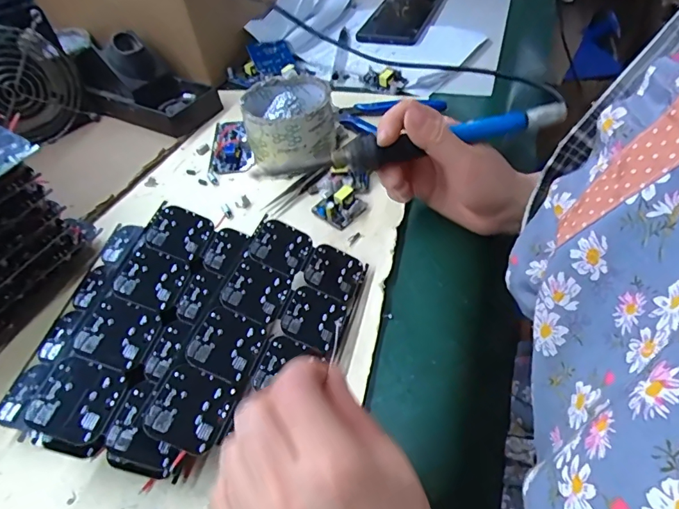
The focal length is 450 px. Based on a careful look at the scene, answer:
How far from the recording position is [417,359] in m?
0.281

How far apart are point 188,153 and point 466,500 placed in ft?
1.256

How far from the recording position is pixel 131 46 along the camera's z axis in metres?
0.463

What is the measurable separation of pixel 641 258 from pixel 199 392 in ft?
0.715

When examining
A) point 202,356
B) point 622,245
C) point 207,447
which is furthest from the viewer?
point 202,356

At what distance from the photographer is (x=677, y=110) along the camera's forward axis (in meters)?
0.187

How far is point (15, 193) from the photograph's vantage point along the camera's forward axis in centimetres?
29.9

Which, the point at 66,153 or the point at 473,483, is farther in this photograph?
the point at 66,153

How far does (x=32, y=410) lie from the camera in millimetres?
226

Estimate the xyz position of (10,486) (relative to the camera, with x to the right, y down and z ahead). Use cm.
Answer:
(-18.6, 13.1, 25.4)

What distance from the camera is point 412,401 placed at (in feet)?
0.876

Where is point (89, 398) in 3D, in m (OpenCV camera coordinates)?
(-0.131, 0.076, 0.237)

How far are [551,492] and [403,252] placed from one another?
7.80 inches

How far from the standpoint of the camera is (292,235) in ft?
1.052

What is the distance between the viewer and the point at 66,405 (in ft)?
0.759

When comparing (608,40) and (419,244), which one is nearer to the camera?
(419,244)

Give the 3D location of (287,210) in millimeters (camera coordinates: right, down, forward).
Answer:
(-44, -38, 386)

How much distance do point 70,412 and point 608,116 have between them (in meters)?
0.307

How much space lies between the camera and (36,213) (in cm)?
31.9

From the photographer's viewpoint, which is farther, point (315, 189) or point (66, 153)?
point (66, 153)

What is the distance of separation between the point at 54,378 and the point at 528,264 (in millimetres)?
270

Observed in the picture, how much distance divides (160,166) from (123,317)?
219 mm

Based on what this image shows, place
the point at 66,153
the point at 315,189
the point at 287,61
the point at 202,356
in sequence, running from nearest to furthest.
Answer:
the point at 202,356 → the point at 315,189 → the point at 66,153 → the point at 287,61
